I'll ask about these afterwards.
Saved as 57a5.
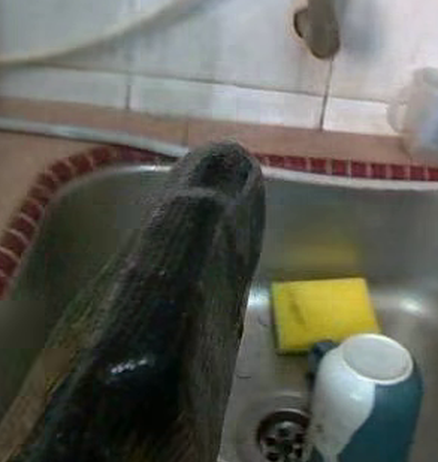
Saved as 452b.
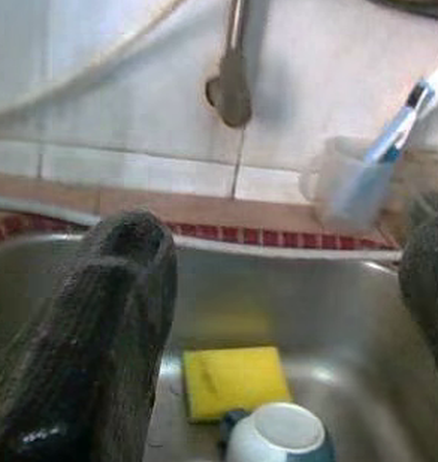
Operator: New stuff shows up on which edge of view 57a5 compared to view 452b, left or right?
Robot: Left
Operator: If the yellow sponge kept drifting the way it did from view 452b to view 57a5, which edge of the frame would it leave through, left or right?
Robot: Right
